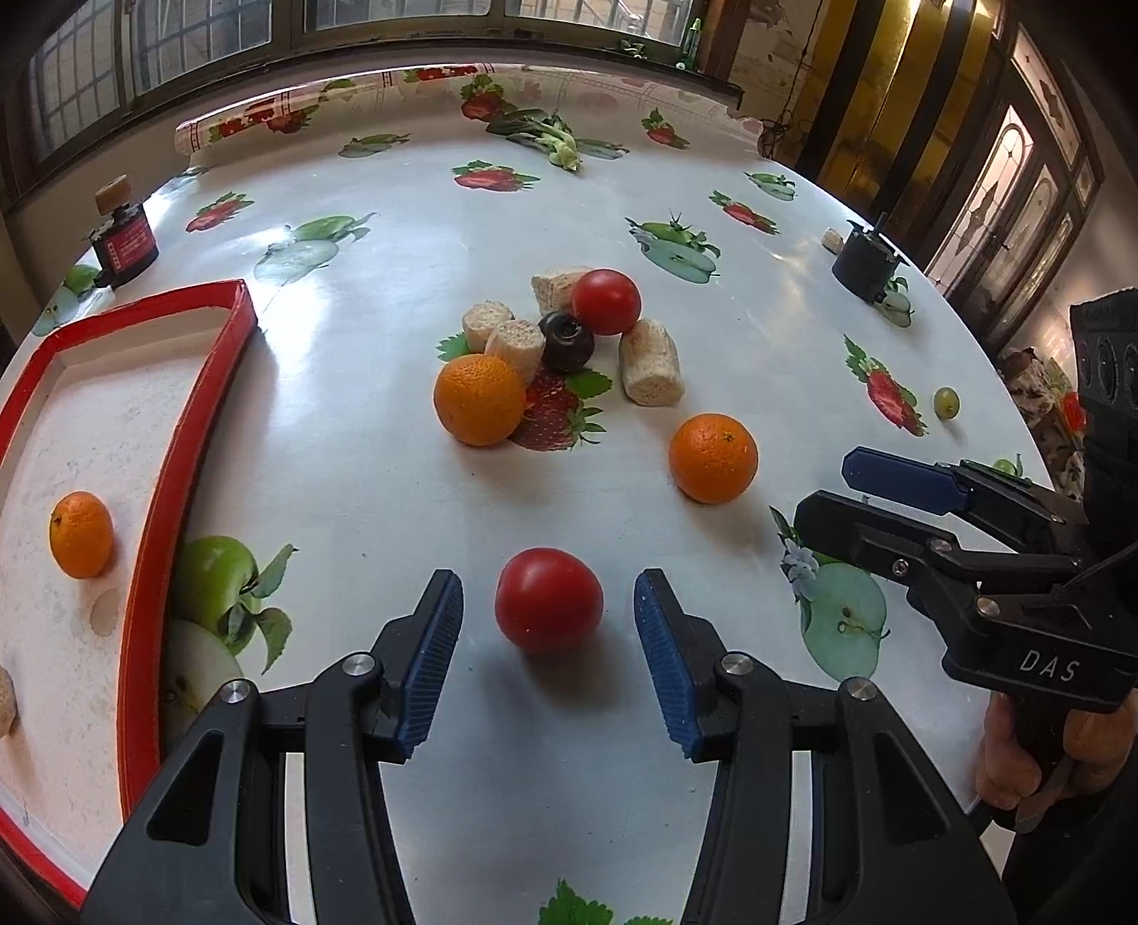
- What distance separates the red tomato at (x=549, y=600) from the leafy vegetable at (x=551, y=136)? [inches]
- 18.3 inches
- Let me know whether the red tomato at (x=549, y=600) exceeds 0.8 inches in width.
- yep
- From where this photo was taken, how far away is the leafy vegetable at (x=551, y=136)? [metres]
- 0.371 metres
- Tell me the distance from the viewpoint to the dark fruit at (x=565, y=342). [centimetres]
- 18.3 centimetres
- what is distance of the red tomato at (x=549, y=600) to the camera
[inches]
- 4.6 inches
